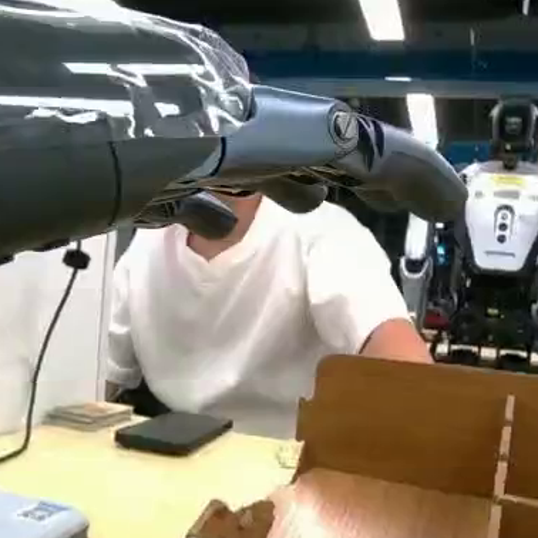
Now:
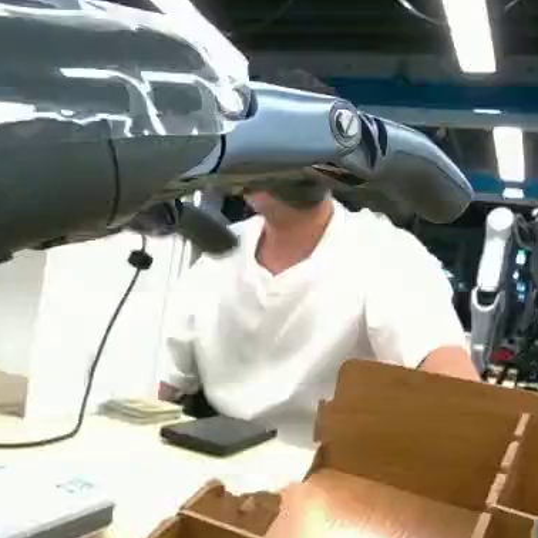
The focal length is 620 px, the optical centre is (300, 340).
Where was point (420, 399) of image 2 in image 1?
[401, 390]
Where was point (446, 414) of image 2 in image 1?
[431, 403]
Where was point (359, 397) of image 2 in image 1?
[340, 393]
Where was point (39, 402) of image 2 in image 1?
out of view
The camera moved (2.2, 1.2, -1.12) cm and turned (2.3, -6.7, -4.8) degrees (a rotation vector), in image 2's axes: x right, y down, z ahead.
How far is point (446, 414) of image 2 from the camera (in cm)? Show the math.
Match in image 1: (431, 403)
Lens distortion: small
Corrected for the turn = (431, 403) rotated by (-2.3, 6.7, 4.8) degrees = (503, 445)
Parallax in x = 503 − 446 = 57 px
Pixels from centre = 503 − 300 = 203 px
Depth = (focal length × move right − pixels from centre × move ahead) ÷ parallax = (620 × 2.2 − 203 × (-1.12)) ÷ 57 = (1364 − (-227.36)) ÷ 57 = 1591.36 ÷ 57 = 27.9 cm
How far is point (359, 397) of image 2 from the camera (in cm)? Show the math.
Match in image 1: (340, 393)
Lens distortion: small
Corrected for the turn = (340, 393) rotated by (-2.3, 6.7, 4.8) degrees = (408, 425)
Parallax in x = 408 − 359 = 49 px
Pixels from centre = 408 − 300 = 108 px
Depth = (focal length × move right − pixels from centre × move ahead) ÷ parallax = (620 × 2.2 − 108 × (-1.12)) ÷ 49 = (1364 − (-120.96)) ÷ 49 = 1484.96 ÷ 49 = 30.3 cm
